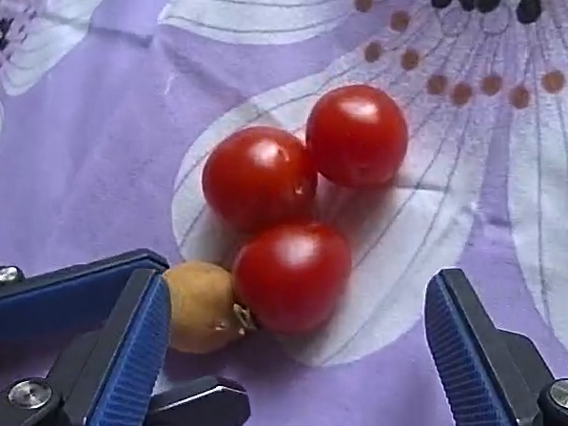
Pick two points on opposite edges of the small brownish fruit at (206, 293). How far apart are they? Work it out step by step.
Actual span: about 2.4 cm
Edge pixels: (204, 262), (212, 352)
Span in pixels = sqrt((212 - 204)^2 + (352 - 262)^2) = 90 px
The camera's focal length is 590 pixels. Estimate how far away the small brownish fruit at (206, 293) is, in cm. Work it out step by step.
Depth = focal length * actual span / span in pixels = 590 * 2.4 / 90 = 15.7 cm
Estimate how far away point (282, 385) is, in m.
0.141
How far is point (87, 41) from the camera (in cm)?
24.2
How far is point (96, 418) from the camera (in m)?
0.072
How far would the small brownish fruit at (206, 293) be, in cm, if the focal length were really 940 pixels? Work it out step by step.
Depth = focal length * actual span / span in pixels = 940 * 2.4 / 90 = 25.1 cm
